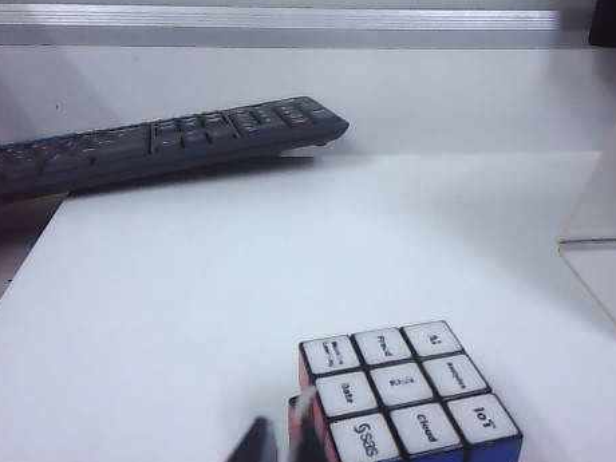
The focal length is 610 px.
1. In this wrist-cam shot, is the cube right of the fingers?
Yep
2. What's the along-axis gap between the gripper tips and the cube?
6.5 centimetres
